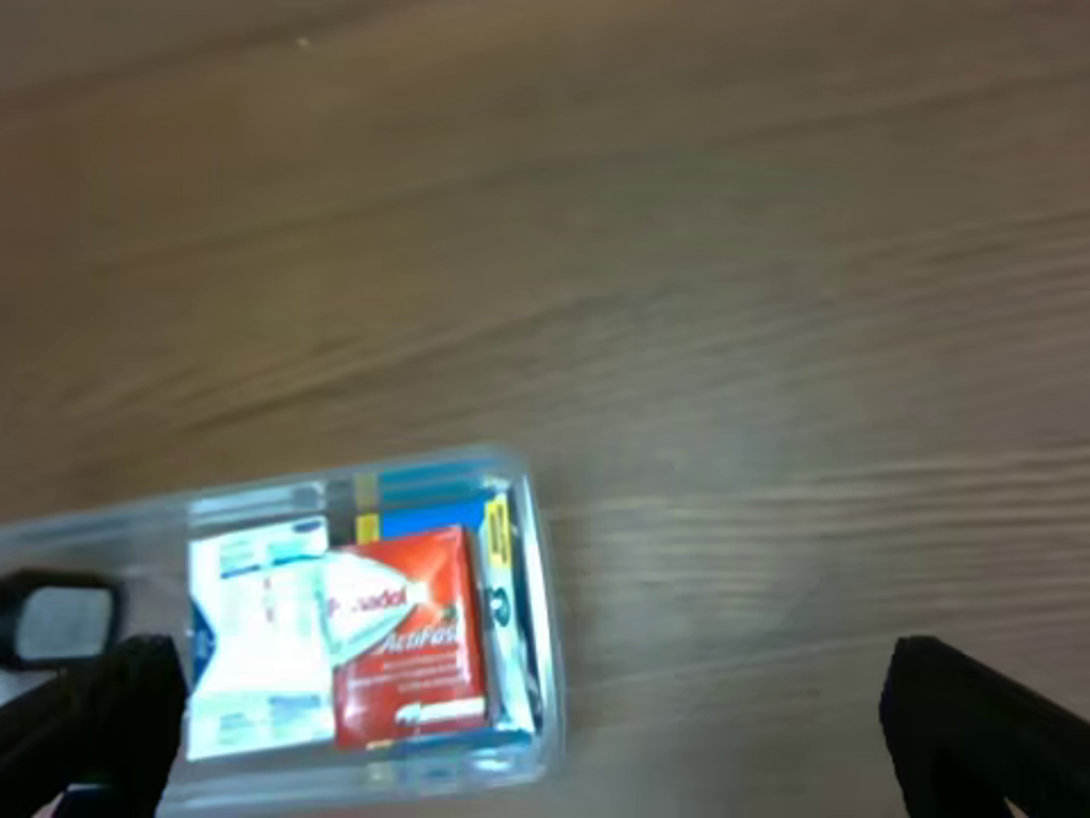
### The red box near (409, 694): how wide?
68 millimeters

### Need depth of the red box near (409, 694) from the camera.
317 millimeters

